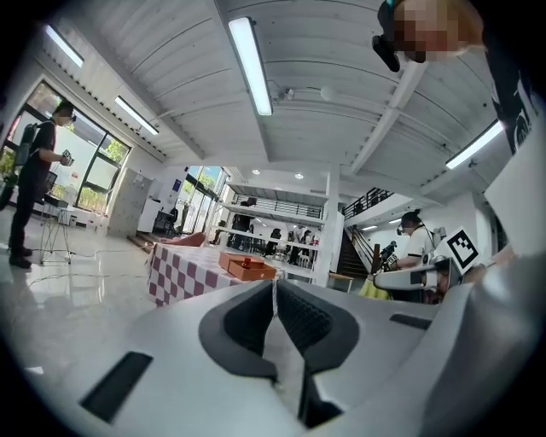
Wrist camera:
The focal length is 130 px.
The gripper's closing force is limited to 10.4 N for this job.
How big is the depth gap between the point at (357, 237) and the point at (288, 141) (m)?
3.22
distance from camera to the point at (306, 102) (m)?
1.44
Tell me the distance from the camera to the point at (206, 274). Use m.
0.56
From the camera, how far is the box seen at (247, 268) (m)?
0.59
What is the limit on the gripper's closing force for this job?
The closing force is limited to 10.4 N.
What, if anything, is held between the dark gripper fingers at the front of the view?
Nothing that can be seen.
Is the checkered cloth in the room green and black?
No, it isn't.
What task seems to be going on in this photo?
People seem to be trying out or recording with hand-held grippers in a large indoor space.
